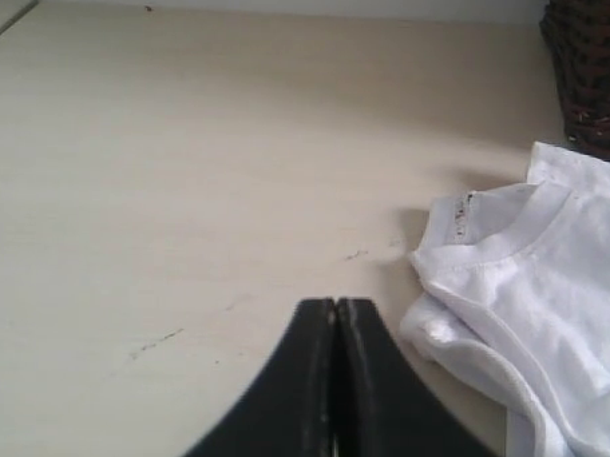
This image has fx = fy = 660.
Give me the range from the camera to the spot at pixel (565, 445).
That's 273 millimetres.
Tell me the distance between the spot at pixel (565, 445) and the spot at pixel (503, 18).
Estimated: 484 millimetres.
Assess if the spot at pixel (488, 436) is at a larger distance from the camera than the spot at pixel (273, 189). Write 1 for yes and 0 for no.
0
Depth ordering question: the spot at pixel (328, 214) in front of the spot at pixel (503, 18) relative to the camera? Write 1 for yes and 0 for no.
1
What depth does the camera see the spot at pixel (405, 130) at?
It's about 490 millimetres away.
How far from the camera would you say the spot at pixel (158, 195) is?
I'd say 435 millimetres.
